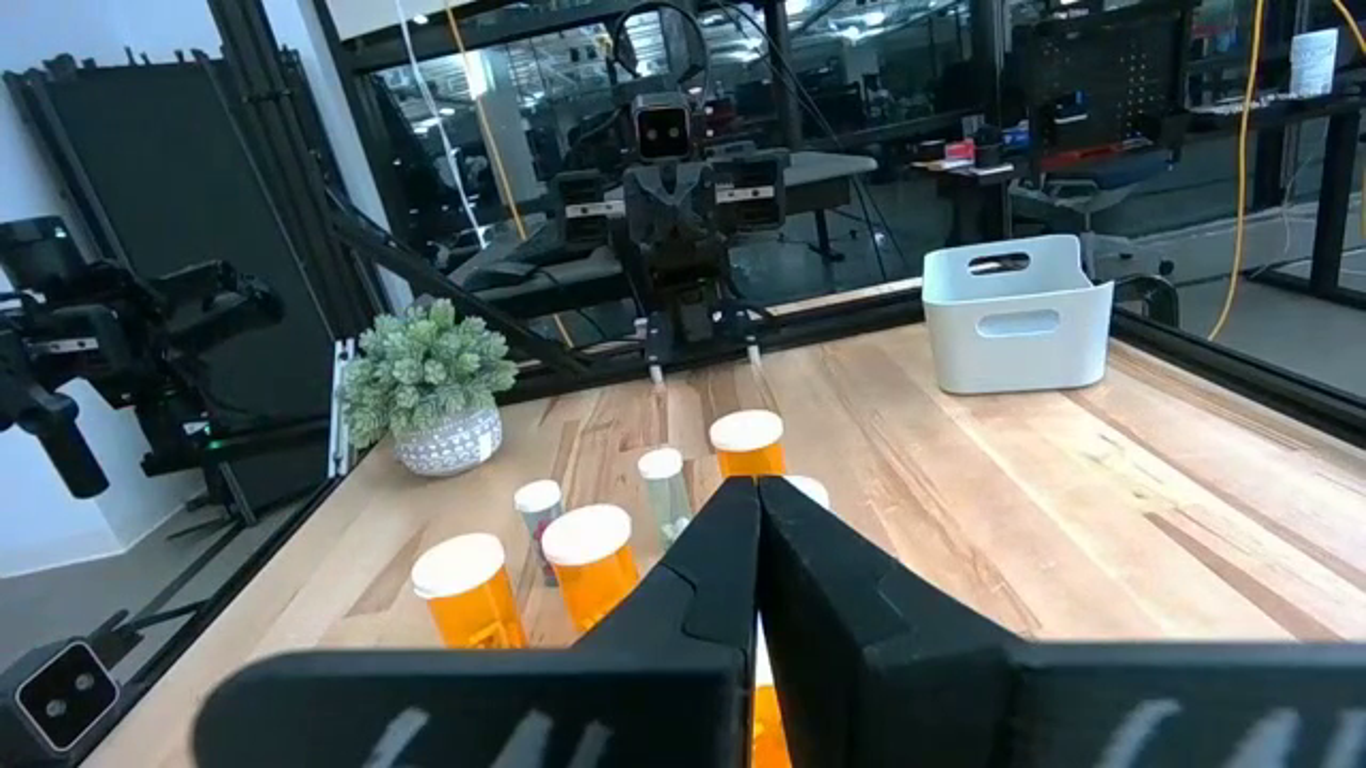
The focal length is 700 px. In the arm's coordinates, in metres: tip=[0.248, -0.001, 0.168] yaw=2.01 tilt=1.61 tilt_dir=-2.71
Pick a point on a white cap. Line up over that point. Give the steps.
White cap: at (585, 534)
Spot straight below the gripper: below the image
Offset right in the image ~ -0.092 m
Offset up in the image ~ 0.212 m
Image right, in the arm's axes = (cos(yaw), sin(yaw)) = (cos(2.01), sin(2.01)) = (-0.425, 0.905)
Image up, in the arm's axes = (-sin(yaw), cos(yaw)) = (-0.905, -0.425)
Move = offset right * image right + offset up * image up = -0.092 * (-0.425, 0.905) + 0.212 * (-0.905, -0.425) = (-0.153, -0.173) m
New position = tip + move = (0.248, -0.001) + (-0.153, -0.173) = (0.095, -0.174) m
Distance to move = sqrt((-0.153)**2 + (-0.173)**2) = 0.231 m
Lined up before moving (within 0.02 m)? 0.231 >= 0.02, so no
